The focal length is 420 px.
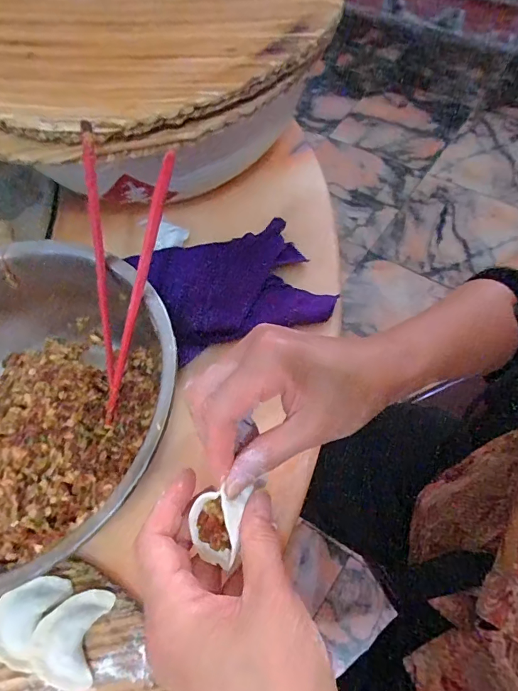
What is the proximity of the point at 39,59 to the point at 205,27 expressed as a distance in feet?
0.473

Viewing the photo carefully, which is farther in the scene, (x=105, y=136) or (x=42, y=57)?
(x=42, y=57)

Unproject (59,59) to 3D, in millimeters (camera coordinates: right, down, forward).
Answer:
(-168, -239, 372)

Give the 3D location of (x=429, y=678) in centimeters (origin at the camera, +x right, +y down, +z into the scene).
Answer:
(15.7, 30.9, 36.7)

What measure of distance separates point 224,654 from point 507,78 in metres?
2.366

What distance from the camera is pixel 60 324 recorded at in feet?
1.285

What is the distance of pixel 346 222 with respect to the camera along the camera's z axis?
1468 mm

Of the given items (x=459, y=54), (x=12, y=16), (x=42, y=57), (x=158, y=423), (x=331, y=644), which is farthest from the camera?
(x=459, y=54)

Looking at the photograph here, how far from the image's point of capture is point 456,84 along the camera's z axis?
1860 millimetres

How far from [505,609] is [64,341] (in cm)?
40.7

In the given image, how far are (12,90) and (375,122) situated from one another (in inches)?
65.92

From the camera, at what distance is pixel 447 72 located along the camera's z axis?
1898 millimetres

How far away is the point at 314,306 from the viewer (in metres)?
0.408

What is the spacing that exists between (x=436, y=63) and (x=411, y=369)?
2.242 m

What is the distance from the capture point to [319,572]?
0.919m

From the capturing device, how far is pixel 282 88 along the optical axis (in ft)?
1.146

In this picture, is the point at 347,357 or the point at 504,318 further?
the point at 504,318

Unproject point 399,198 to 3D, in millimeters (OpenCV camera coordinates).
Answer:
(488, -502, 1467)

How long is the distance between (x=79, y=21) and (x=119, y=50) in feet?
0.238

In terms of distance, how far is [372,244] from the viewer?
4.533ft

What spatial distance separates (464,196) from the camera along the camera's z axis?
1523 millimetres

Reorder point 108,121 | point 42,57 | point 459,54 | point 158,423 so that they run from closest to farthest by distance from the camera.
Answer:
point 158,423 < point 108,121 < point 42,57 < point 459,54

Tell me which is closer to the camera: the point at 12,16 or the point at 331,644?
the point at 12,16
